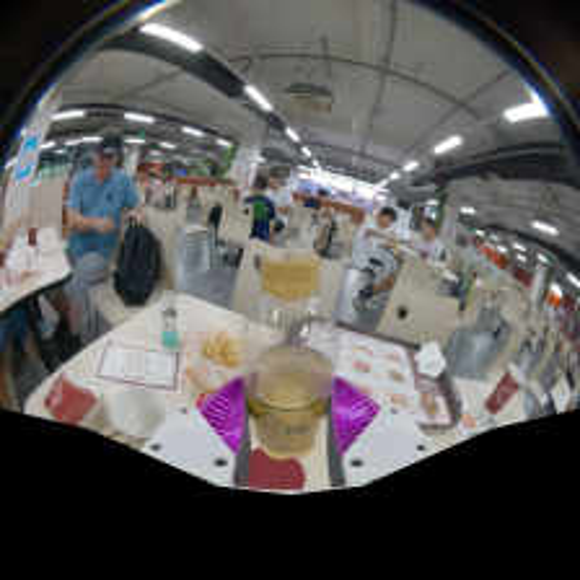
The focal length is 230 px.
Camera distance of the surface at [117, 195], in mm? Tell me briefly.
The z-distance from the camera to the surface at [117, 195] is 993 mm.
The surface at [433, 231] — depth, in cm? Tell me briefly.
Relative to the camera, the surface at [433, 231] sits at a depth of 213.0 cm.
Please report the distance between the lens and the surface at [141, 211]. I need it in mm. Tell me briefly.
The camera sees the surface at [141, 211] at a depth of 1087 mm.
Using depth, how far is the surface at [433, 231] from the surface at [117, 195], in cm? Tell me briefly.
The Euclidean distance from the surface at [433, 231] to the surface at [117, 195] measures 292.3 cm.
